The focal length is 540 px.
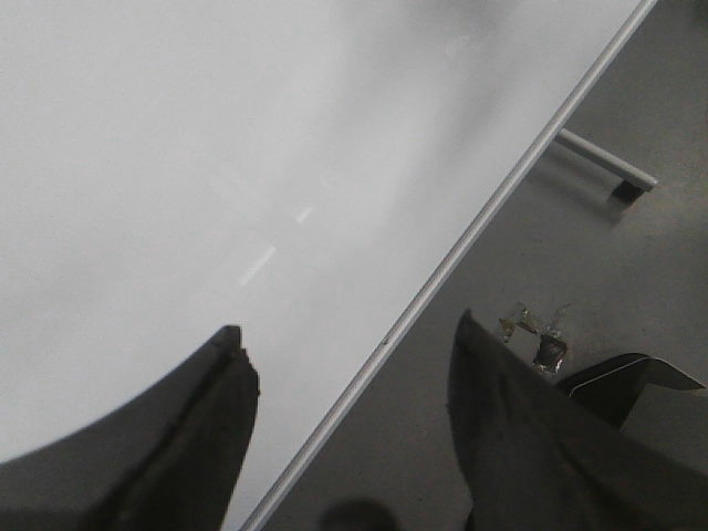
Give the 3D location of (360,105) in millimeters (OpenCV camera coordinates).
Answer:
(3, -88, 354)

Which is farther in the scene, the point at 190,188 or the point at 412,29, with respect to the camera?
the point at 412,29

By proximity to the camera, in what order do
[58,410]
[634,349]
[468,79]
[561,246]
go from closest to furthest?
1. [58,410]
2. [468,79]
3. [634,349]
4. [561,246]

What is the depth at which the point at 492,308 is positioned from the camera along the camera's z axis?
113.0 centimetres

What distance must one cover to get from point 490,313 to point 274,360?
2.725ft

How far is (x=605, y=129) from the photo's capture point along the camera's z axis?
4.054ft

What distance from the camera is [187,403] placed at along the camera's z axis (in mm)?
86

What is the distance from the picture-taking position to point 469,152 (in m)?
0.436

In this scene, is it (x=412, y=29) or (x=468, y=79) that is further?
(x=468, y=79)

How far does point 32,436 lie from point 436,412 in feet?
2.894

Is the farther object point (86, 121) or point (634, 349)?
point (634, 349)

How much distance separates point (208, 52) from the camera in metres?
0.284

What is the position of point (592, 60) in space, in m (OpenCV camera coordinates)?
(0.220, -0.167, 0.507)

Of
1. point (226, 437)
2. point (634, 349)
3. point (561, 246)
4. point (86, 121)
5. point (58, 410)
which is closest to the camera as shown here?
point (226, 437)

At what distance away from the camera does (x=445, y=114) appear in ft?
1.330

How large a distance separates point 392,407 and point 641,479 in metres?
1.056

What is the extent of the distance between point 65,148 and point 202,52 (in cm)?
8.3

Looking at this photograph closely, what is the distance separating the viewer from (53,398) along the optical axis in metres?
0.284

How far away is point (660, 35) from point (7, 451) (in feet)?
4.929

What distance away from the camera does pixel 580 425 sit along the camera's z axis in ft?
0.262

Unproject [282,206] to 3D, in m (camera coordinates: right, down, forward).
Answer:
(-0.045, -0.022, 0.340)

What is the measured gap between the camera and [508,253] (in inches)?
46.03

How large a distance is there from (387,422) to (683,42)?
3.659 feet
